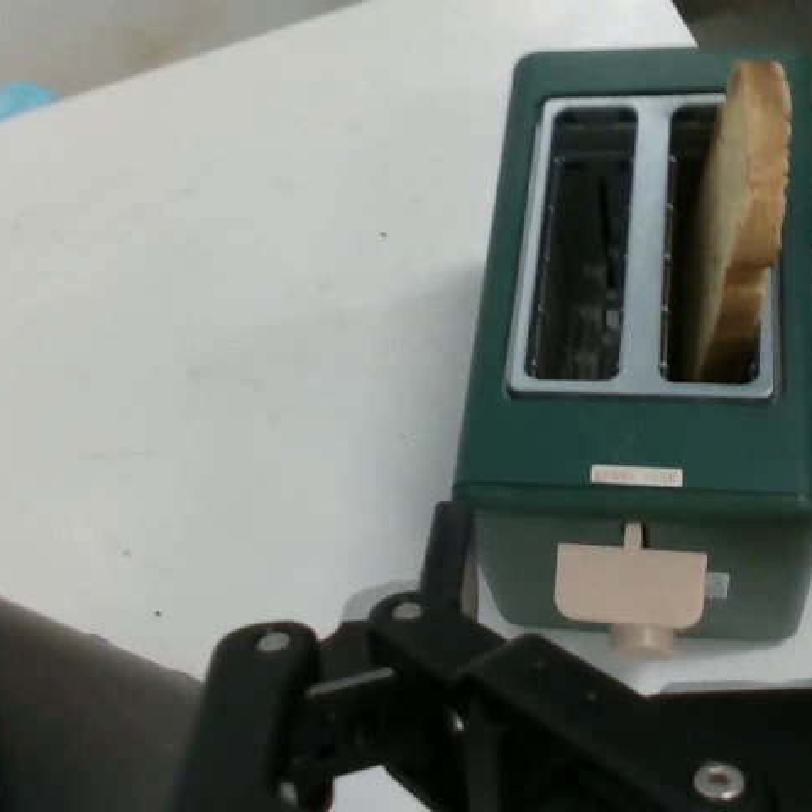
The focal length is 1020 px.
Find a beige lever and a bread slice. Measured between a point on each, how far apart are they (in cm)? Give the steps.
Beige lever: pixel (630, 586), depth ≈ 33.7 cm
Bread slice: pixel (740, 210), depth ≈ 34.2 cm
Offset in the image plane ≈ 13.0 cm
Depth offset = 34.2 - 33.7 = 0.5 cm
Distance = √(offset in the image plane² + depth offset²) = √(13.0² + 0.5²) = 13.0 cm
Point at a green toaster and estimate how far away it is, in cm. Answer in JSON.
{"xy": [643, 526], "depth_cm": 34.7}
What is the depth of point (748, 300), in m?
0.354
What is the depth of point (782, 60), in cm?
42.5
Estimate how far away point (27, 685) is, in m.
0.328
